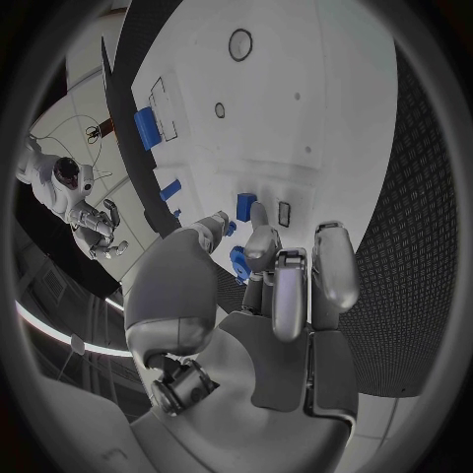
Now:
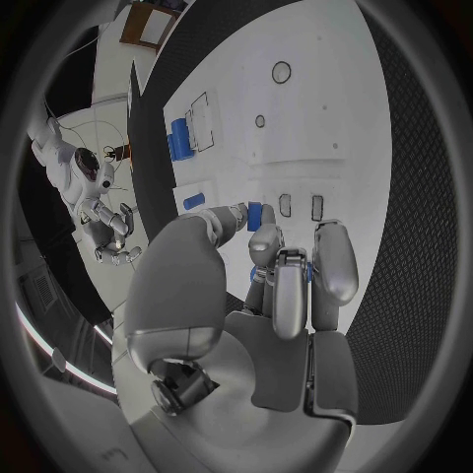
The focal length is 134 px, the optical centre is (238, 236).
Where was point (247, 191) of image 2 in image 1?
[216, 184]
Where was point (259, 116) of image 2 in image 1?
[218, 104]
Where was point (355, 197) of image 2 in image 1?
[330, 209]
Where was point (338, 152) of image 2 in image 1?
[312, 157]
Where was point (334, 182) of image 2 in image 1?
[306, 190]
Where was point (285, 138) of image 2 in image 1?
[248, 132]
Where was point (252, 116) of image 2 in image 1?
[212, 104]
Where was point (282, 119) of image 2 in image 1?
[244, 109]
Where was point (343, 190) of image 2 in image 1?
[316, 199]
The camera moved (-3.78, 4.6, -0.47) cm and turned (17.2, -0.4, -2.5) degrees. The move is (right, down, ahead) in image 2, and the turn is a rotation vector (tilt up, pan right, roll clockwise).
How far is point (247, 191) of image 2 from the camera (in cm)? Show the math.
In image 1: (216, 184)
Lens distortion: too large to triangulate
Depth by eye: about 18.0 cm
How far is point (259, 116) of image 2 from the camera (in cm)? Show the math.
In image 1: (218, 104)
Lens distortion: too large to triangulate
Depth by eye: about 13.0 cm
